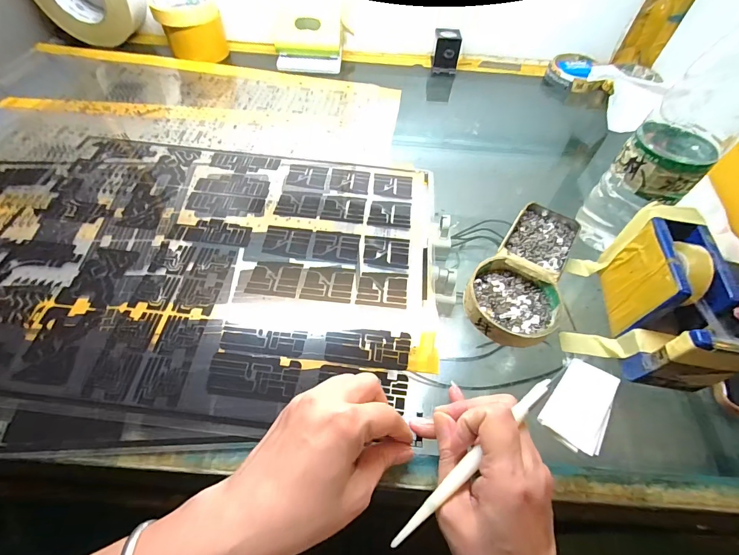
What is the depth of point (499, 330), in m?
0.318
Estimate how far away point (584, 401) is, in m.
0.278
